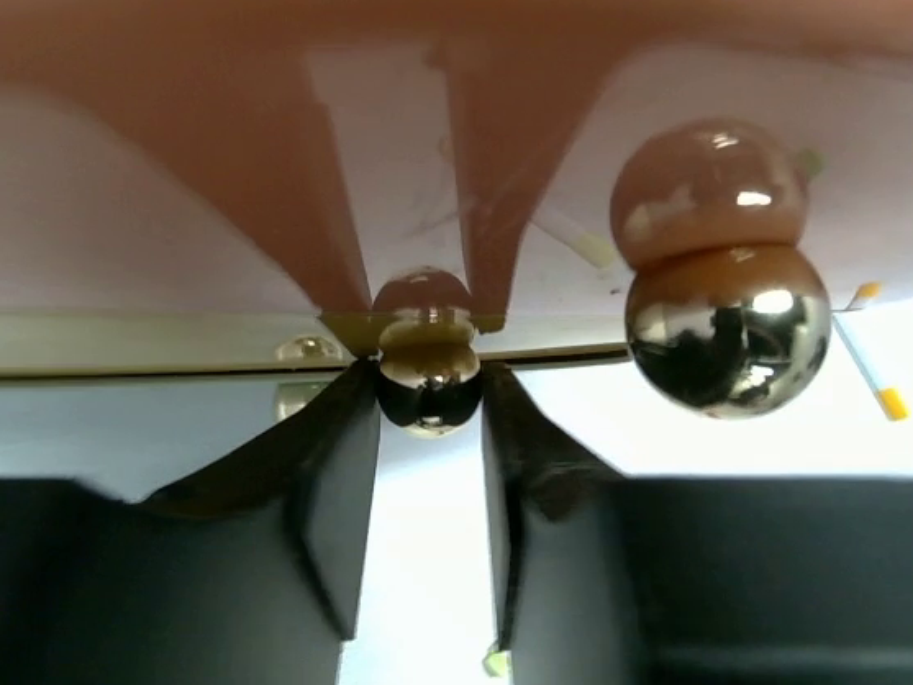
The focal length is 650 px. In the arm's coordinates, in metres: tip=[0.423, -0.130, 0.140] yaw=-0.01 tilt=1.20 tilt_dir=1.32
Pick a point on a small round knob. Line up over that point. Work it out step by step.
Small round knob: pixel (426, 369)
Where the gripper would land: (430, 375)
Error right in the image ≈ -0.007 m
Error up in the image ≈ 0.000 m
Image right, in the arm's axes = (cos(yaw), sin(yaw)) = (cos(-0.01), sin(-0.01)) = (1.000, -0.010)
Image up, in the arm's axes = (-sin(yaw), cos(yaw)) = (0.010, 1.000)
Move = error right × image right + error up × image up = -0.007 × (1.000, -0.010) + 0.000 × (0.010, 1.000) = (-0.007, 0.000) m
New position = tip + move = (0.423, -0.130) + (-0.007, 0.000) = (0.416, -0.130) m
Distance to move = √((-0.007)² + 0.000²) = 0.007 m
Lined up to begin with (within 0.02 m)? 0.007 < 0.02, so yes
